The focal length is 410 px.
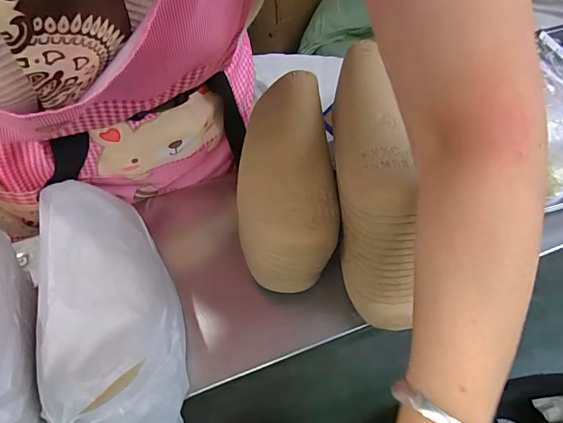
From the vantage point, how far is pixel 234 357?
0.421 meters

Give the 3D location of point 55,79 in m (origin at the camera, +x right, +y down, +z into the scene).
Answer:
(-0.110, -0.065, 0.199)

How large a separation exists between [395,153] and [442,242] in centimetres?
12.4

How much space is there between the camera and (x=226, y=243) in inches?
22.61

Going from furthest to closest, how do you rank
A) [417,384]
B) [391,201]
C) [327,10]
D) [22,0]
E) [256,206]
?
[327,10] → [256,206] → [391,201] → [417,384] → [22,0]

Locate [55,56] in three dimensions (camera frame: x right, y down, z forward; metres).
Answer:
(-0.105, -0.072, 0.189)

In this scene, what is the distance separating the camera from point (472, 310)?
19.8 centimetres

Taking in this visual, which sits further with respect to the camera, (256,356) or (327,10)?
(327,10)

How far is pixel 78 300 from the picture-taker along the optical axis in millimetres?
343

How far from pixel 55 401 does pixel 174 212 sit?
0.270 metres

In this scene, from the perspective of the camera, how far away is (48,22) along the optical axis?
0.174 metres

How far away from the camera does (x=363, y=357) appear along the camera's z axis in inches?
16.96

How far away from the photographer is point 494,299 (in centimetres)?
19.8

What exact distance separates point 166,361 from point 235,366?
0.073 meters

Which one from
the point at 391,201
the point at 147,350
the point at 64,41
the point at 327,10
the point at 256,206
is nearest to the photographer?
the point at 64,41

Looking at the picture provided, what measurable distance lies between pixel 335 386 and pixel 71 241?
285mm

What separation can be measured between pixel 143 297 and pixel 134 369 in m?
0.061

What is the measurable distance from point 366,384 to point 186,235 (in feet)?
0.939

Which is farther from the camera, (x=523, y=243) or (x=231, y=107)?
(x=231, y=107)

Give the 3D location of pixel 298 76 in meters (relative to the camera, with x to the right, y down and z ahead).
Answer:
(0.017, -0.134, 0.398)

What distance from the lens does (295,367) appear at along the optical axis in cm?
42.9

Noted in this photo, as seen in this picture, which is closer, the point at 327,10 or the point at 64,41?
the point at 64,41

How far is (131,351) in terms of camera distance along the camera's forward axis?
33.8 cm
